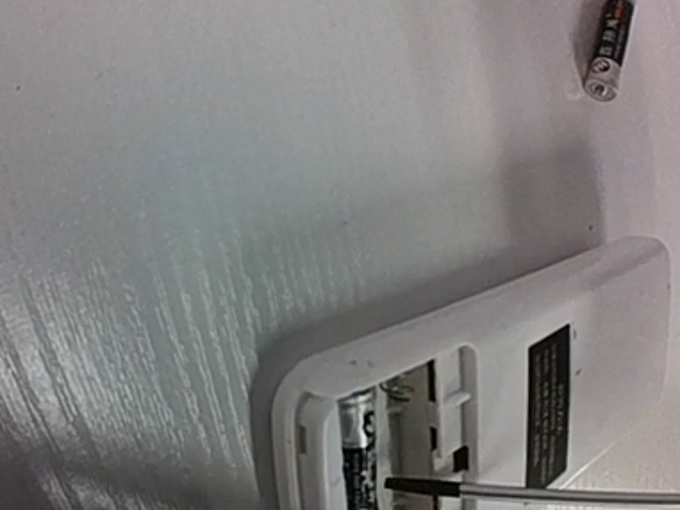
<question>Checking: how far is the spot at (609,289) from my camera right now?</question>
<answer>Maybe 0.134 meters.</answer>
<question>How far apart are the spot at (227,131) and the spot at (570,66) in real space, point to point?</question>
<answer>0.112 meters or so.</answer>
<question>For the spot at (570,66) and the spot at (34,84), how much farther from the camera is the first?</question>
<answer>Depth difference is 0.089 meters.</answer>
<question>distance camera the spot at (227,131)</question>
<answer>Depth: 0.087 meters.</answer>
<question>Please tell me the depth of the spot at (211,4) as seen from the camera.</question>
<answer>Estimated at 0.084 meters.</answer>
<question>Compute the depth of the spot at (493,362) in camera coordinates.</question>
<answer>It's about 0.106 meters away.</answer>
